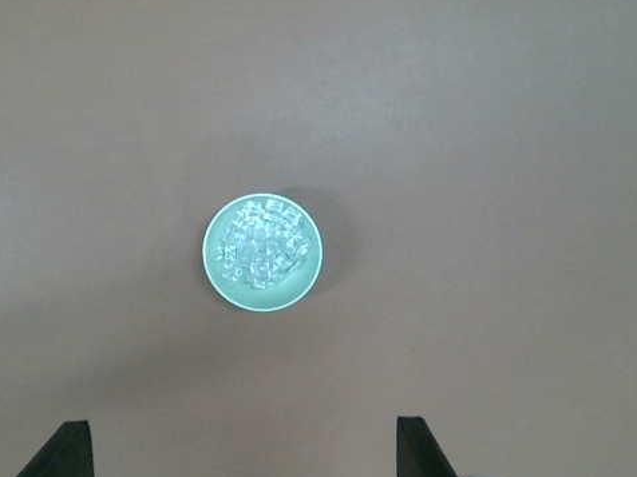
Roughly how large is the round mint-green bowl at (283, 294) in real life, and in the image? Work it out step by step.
Real size: about 13.5 cm
Edge pixels: (202, 252), (321, 252)
Size in pixels = 321 - 202 = 119 px
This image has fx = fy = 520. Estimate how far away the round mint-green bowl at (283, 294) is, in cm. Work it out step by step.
Distance from the camera = focal length * real size / size in pixels = 520 * 13.5 / 119 = 59.0 cm
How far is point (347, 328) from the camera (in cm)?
64.4
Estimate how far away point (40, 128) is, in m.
0.62
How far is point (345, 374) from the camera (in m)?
0.65
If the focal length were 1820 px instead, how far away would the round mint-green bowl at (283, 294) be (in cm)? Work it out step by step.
Distance from the camera = focal length * real size / size in pixels = 1820 * 13.5 / 119 = 206.5 cm
